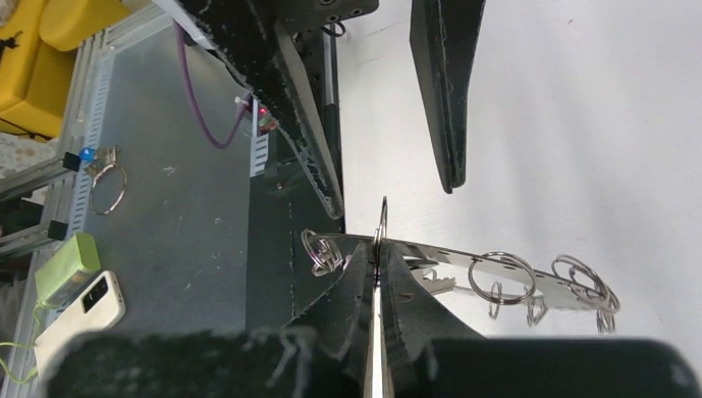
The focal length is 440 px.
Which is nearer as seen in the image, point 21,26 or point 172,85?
point 172,85

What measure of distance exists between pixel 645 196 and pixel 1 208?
1032mm

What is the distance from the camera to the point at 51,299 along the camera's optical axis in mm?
664

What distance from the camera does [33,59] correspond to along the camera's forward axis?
2.142 m

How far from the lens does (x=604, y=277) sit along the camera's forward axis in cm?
34.7

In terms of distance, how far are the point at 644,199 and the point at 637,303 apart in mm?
87

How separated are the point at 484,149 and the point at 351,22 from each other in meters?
0.273

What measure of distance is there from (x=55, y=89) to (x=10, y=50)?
26.3 centimetres

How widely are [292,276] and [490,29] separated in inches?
13.89

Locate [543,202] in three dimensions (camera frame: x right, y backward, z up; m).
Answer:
(0.177, -0.391, -0.003)

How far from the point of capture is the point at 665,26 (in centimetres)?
38.9

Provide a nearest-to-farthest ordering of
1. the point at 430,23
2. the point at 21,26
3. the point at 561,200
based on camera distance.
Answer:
1. the point at 430,23
2. the point at 561,200
3. the point at 21,26

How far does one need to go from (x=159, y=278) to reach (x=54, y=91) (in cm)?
208.2

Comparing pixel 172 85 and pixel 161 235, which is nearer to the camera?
pixel 161 235

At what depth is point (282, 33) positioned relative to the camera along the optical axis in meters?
0.146

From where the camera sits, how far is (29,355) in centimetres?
68.0

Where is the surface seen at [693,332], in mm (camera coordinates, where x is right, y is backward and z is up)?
(255, -307, -99)

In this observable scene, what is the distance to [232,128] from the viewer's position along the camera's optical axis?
61.6 cm

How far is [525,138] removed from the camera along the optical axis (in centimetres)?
41.9

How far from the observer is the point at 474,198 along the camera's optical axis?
16.74 inches

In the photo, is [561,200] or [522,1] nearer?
[561,200]

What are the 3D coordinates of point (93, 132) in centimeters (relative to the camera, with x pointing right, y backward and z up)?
(-45.4, -80.6, 11.8)

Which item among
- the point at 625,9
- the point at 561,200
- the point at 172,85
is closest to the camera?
the point at 561,200
